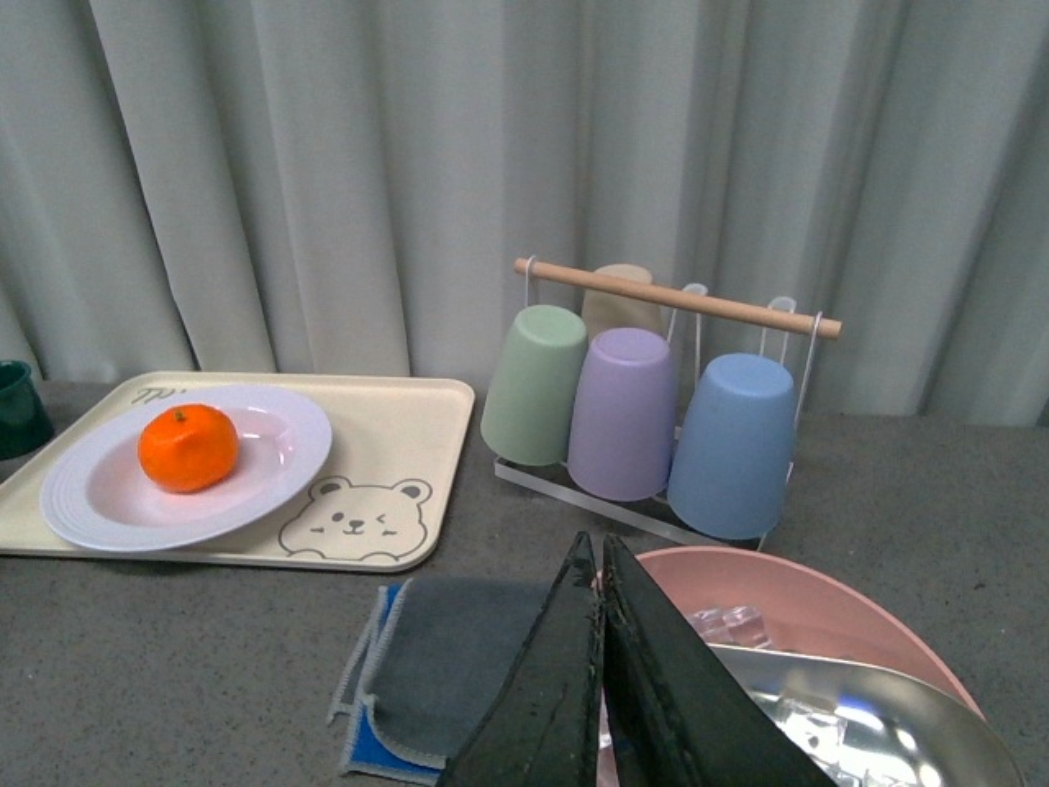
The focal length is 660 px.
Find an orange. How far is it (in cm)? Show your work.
Pixel: (187, 446)
Opposite edges: (169, 409), (207, 485)
Apparent span = sqrt((207 - 169)^2 + (485 - 409)^2) = 85 px
Actual span: about 7.0 cm
Depth = focal length * actual span / apparent span = 660 * 7.0 / 85 = 54.4 cm
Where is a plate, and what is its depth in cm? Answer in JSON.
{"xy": [100, 500], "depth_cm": 52.3}
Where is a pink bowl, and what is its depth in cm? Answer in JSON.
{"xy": [813, 615], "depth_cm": 34.5}
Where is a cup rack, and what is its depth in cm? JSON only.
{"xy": [649, 515], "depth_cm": 53.3}
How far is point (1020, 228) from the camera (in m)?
0.590
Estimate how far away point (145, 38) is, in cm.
51.0
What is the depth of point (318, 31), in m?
0.503
